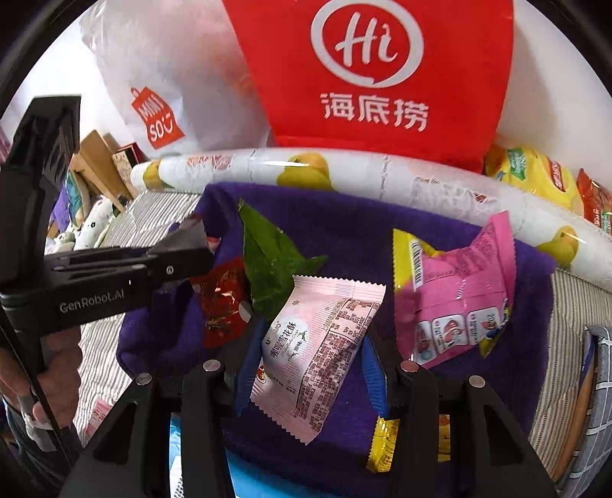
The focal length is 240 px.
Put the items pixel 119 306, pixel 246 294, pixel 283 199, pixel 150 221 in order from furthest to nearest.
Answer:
pixel 150 221 > pixel 283 199 > pixel 246 294 > pixel 119 306

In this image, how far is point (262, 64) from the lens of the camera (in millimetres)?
154

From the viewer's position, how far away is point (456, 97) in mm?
120

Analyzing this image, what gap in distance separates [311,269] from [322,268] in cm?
1.8

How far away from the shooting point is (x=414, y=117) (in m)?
0.154

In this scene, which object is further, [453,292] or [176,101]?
[176,101]

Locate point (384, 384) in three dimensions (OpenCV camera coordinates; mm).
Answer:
(24, 41, 68)

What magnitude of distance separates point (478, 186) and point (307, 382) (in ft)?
0.580

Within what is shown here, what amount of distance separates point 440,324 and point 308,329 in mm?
78

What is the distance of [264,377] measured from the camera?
0.316 ft

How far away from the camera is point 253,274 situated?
0.528 ft

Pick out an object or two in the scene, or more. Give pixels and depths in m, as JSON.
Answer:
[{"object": "shiny red wrapper", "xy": [222, 303], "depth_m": 0.173}, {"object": "small yellow packet", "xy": [383, 444], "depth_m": 0.112}]

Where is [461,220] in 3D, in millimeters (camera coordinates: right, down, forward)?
(118, -31, 155)

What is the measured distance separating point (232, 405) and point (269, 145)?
0.286 metres

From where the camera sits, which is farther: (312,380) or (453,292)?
(453,292)

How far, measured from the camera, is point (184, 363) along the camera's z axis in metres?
0.170

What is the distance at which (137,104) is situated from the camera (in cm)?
19.1

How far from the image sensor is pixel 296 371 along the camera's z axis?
91 mm
